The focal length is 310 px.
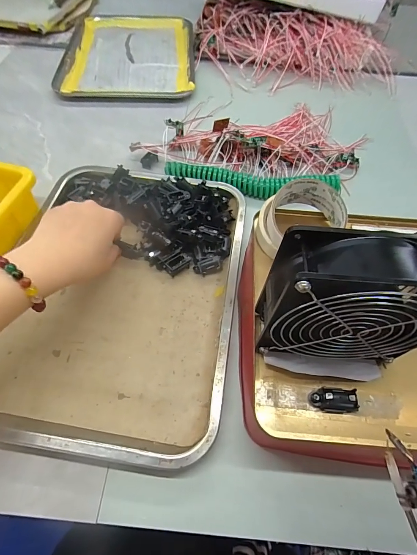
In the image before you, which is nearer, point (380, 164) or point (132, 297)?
point (132, 297)

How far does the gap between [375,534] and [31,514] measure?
0.915ft

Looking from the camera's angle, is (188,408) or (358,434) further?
(188,408)

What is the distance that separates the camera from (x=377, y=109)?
58.5 centimetres

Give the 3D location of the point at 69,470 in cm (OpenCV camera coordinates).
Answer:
(-12.2, 17.0, 27.5)

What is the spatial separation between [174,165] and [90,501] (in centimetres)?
40.2

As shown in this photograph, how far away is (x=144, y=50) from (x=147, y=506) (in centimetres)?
78.7

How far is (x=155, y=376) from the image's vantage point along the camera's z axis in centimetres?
31.7

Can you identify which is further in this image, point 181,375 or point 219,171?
point 219,171

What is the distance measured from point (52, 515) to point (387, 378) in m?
0.299

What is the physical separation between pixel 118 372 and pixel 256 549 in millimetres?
276

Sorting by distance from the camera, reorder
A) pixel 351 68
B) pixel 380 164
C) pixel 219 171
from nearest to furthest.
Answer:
1. pixel 219 171
2. pixel 380 164
3. pixel 351 68

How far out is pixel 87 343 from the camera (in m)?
0.331

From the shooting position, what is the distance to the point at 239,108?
0.579 meters

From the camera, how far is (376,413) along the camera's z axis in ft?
0.813

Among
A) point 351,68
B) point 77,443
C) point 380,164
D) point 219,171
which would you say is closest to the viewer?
point 77,443

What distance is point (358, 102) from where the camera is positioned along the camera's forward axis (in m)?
0.596

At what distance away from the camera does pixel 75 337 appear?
33.3cm

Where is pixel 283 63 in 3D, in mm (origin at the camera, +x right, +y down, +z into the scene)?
(149, -427, 625)

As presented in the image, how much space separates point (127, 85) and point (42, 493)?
640mm

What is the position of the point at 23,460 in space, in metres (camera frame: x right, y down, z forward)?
(-0.164, 0.162, 0.278)

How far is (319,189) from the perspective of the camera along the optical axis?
1.088ft

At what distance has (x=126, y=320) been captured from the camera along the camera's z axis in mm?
346
